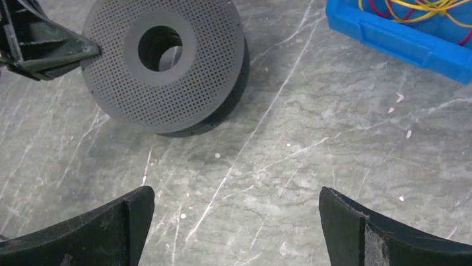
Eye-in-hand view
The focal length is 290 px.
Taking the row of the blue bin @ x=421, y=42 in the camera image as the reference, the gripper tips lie below it.
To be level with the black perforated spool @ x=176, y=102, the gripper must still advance 185 mm.
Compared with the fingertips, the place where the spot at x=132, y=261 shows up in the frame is lower.
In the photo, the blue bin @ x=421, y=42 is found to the right of the gripper.
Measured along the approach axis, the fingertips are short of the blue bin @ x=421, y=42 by 162 mm.
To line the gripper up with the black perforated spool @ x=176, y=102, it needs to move 78 mm to the left.
